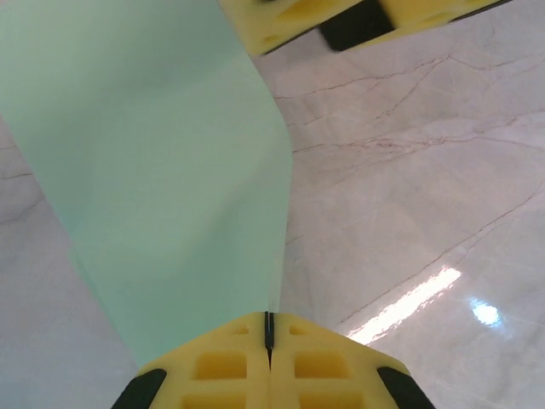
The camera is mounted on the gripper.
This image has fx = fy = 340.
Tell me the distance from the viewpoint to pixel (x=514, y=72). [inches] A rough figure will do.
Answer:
6 inches
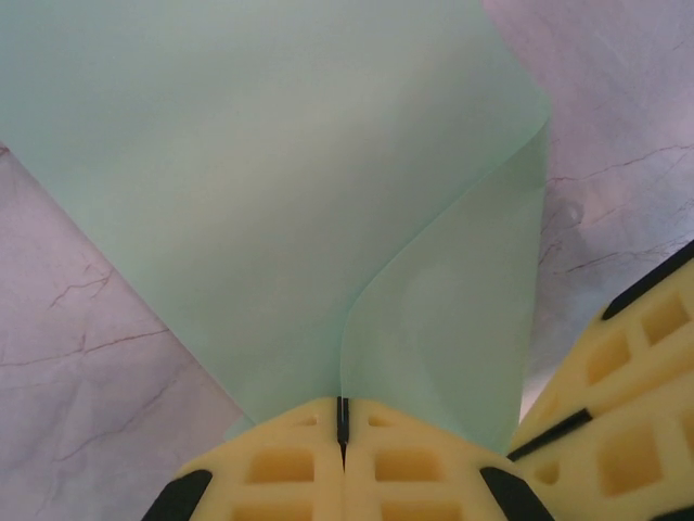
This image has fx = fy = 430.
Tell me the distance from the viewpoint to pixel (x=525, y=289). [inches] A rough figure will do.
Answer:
4 inches
